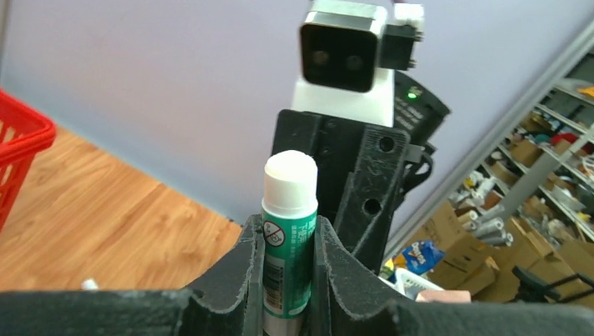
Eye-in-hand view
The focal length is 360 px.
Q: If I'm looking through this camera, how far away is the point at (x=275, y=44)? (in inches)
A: ~29.0 inches
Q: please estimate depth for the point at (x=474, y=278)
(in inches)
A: ~105.5 inches
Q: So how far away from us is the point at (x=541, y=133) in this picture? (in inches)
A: ~191.0 inches
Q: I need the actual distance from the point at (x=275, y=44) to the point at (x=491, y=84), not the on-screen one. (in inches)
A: ~17.1 inches
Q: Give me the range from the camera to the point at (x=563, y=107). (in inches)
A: ~190.1 inches
